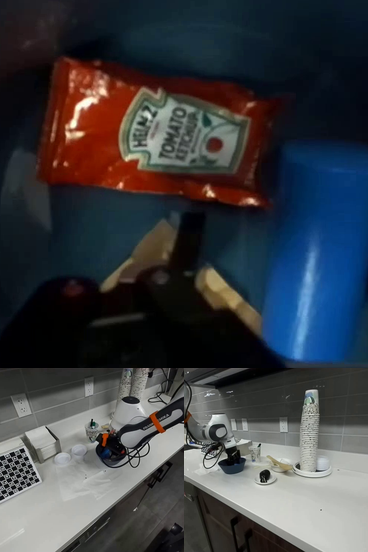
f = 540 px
Depth estimate for the blue cylinder block at column 320, row 250, please. Measure in centimetres. Leave out the unit.
=> 14.9
Tell me how far into the scene the red ketchup packet at column 161, row 132 sits, measured from the camera. Measure in centimetres. Leave out the unit.
=> 14.2
Does the point at column 313, row 275 lie beyond 20 cm of the camera?
=> No.
Give me the range from the camera to the point at column 251, row 134. Measure in centimetres. Leave out the unit.
=> 14.6
Say the depth of the point at column 304, row 57. Measure in centimetres. Leave out the unit.
=> 15.1
